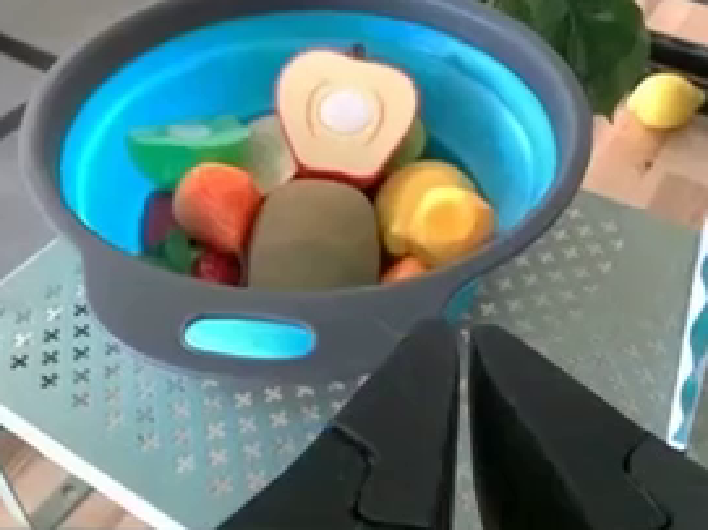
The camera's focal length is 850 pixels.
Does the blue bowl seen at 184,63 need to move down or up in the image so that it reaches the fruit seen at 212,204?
down
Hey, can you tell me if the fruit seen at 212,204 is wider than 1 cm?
yes
